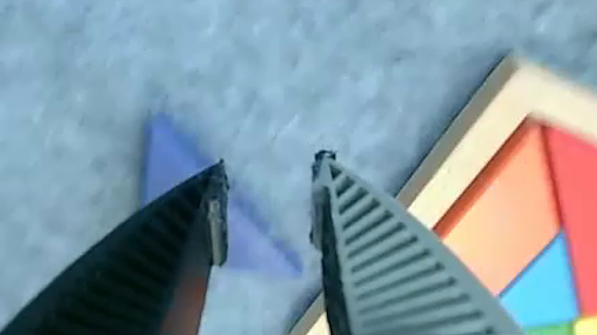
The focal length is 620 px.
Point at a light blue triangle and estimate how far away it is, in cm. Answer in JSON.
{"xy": [539, 299], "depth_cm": 16.6}
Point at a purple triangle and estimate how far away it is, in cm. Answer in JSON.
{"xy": [174, 157], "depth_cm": 15.6}
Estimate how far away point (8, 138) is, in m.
0.164
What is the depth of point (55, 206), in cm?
17.5
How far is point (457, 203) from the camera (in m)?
0.158
